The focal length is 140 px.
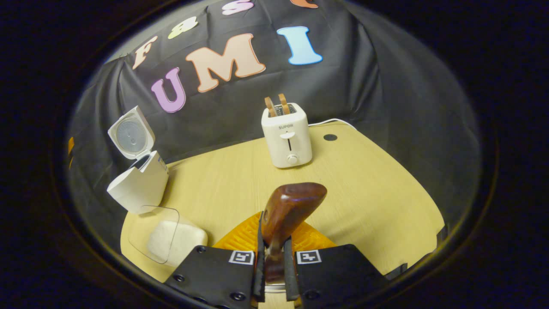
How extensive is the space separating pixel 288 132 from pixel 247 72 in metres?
0.461

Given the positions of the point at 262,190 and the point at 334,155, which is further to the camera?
the point at 334,155

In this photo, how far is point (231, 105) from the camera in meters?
0.632

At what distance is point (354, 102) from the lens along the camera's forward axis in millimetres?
589

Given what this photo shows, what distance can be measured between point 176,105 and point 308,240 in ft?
2.842

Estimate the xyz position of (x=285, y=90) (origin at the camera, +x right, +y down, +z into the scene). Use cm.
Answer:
(4.8, -37.4, 59.4)

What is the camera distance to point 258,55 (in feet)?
1.565

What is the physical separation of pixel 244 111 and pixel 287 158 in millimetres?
420

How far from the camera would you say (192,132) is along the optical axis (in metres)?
0.688

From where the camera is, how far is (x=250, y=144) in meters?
0.627

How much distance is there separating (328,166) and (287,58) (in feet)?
1.917

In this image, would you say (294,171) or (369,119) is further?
(369,119)

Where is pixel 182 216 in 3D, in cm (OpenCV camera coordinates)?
(-28.5, 20.5, 31.5)

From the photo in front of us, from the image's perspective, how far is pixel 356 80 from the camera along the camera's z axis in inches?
20.20

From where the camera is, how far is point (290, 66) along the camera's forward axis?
0.518 m

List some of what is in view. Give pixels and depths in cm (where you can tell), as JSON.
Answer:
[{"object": "dark brown wooden spoon", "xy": [291, 204], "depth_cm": 6.9}, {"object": "metal chopstick holder", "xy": [274, 288]}, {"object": "white toaster", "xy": [287, 137], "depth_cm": 35.3}, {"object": "wooden table", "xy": [364, 201], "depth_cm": 25.9}, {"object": "white rice cooker", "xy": [139, 186]}]

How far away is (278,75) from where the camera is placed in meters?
0.550

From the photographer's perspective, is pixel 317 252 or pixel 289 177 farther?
pixel 289 177
